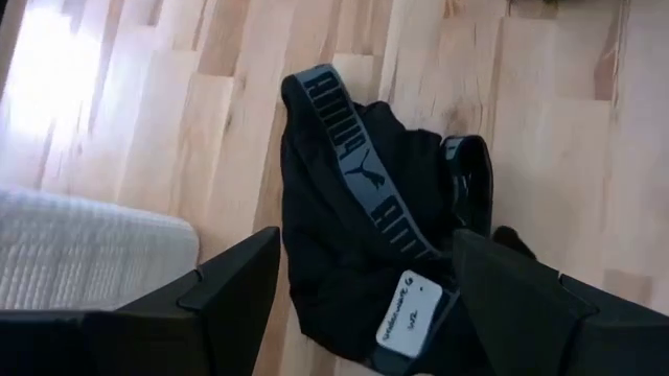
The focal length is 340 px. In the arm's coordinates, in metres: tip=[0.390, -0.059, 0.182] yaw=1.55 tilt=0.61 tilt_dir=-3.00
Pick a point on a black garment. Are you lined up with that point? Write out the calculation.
Black garment: at (365, 251)
Going straight down, the gripper lands at: (372, 265)
Error right in the picture ≈ -0.005 m
Error up in the picture ≈ 0.010 m
Picture right, in the arm's axes = (cos(yaw), sin(yaw)) = (cos(1.55), sin(1.55)) = (0.021, 1.000)
Picture up, in the arm's axes = (-sin(yaw), cos(yaw)) = (-1.000, 0.021)
Move = error right · picture right + error up · picture up = -0.005 · (0.021, 1.000) + 0.010 · (-1.000, 0.021) = (-0.010, -0.005) m
Goal = tip + move = (0.390, -0.059) + (-0.010, -0.005) = (0.380, -0.064) m
Distance to move = √((-0.010)² + (-0.005)²) = 0.011 m
Lined up (within 0.02 m)? 0.011 < 0.02, so yes
